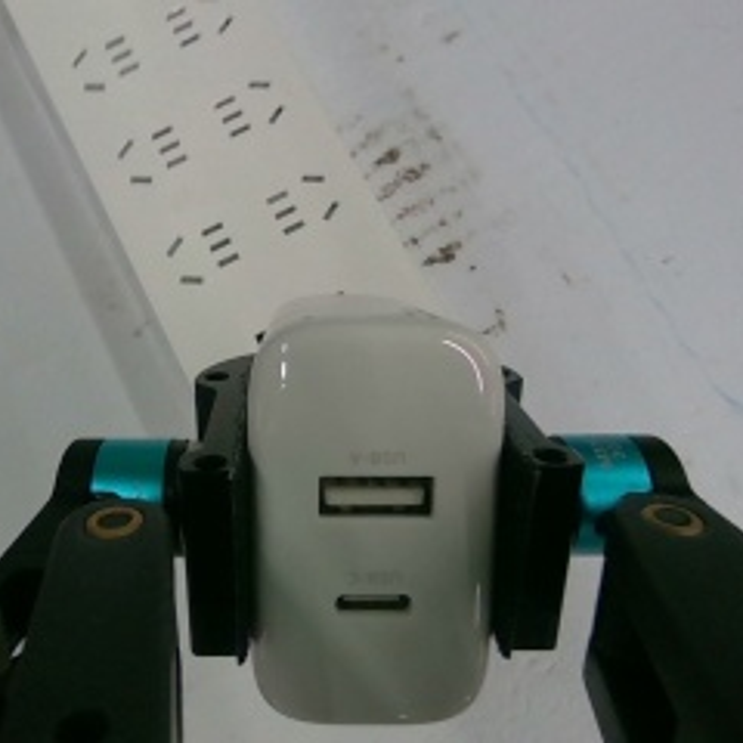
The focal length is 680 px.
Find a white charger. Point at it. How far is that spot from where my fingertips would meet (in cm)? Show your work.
Where the fingertips would meet: at (334, 410), depth: about 11.2 cm
White charger: at (376, 379), depth: about 8.1 cm
Forward = object depth - fingertip depth = 8.1 - 11.2 = -3.1 cm
Right of the fingertips: about 0.3 cm
Down from the fingertips: about -0.6 cm
Total distance = sqrt(forward^2 + right^2 + down^2) = sqrt((-3.1)^2 + 0.3^2 + (-0.6)^2) = 3.2 cm
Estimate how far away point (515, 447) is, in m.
0.082
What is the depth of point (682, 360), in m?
0.245
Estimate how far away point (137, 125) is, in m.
0.240
